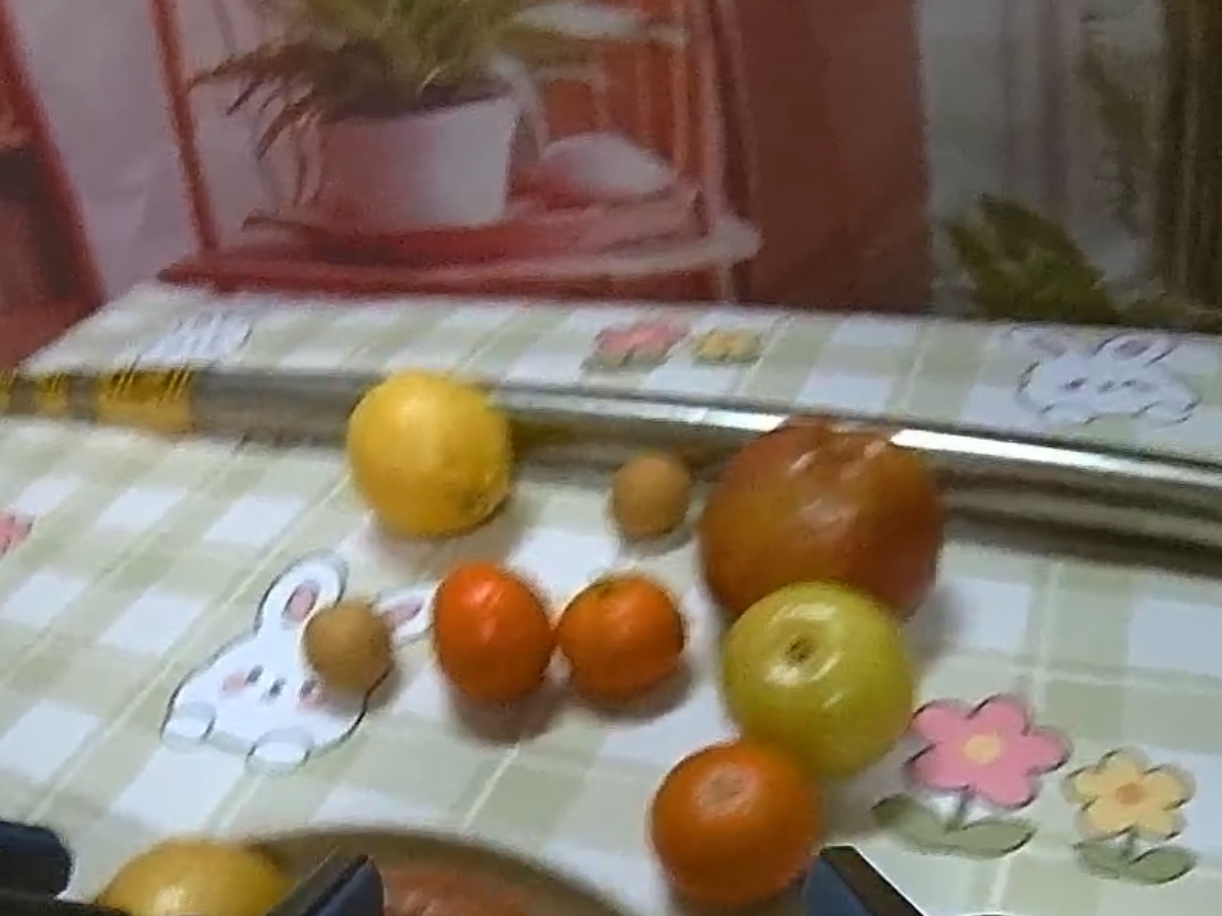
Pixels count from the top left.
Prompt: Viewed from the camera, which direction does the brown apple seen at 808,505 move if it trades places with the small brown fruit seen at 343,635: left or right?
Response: left

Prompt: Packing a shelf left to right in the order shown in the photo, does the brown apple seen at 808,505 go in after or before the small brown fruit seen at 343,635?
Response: after

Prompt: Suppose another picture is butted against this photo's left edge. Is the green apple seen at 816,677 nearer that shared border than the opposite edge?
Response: no

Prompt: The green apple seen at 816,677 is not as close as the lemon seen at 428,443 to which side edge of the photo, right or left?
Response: left

